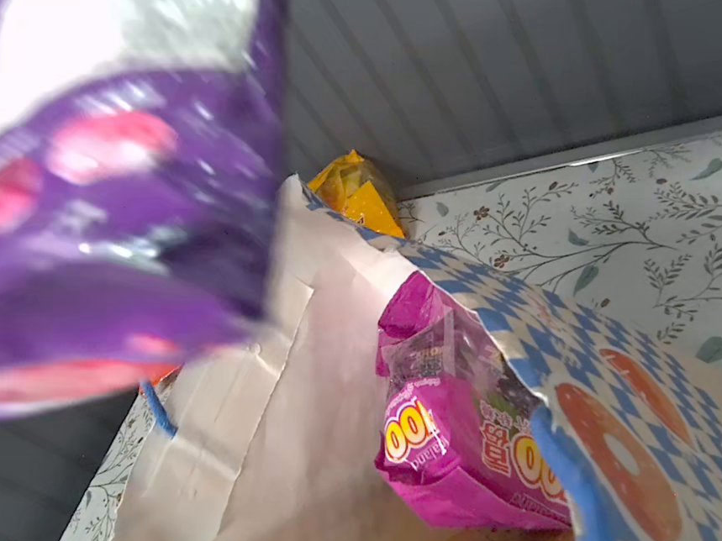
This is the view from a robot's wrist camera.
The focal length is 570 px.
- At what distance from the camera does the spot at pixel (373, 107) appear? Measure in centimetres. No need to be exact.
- Estimated at 68 cm.
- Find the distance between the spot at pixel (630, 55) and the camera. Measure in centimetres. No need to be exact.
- Its depth is about 51 cm.
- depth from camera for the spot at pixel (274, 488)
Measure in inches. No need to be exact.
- It's about 11 in away.
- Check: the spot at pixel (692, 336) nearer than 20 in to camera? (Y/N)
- Y
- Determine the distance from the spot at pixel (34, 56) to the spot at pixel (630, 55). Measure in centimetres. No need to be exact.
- Best guess: 53 cm.
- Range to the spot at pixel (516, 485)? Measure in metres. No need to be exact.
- 0.27 m from the camera.
